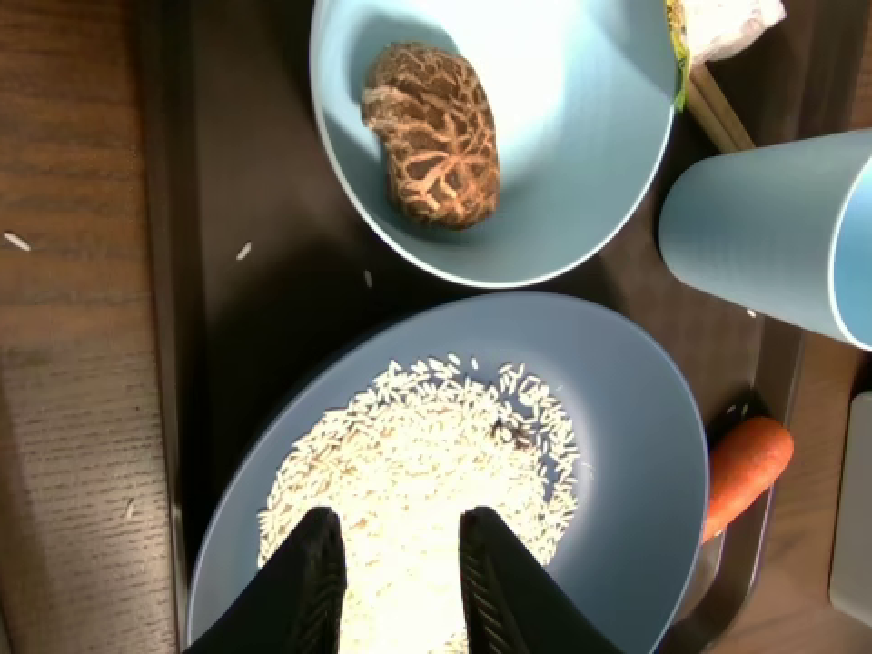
Which way should I slide the crop box to centre the light-blue cup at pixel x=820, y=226, right or left?
right
A hand reaching in from which edge of the photo is more likely to knock the brown serving tray at pixel x=262, y=315, left or right?
left
Would sliding the rice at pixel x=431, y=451 a little leftward in the image bring it nearer to the light-blue cup?
no
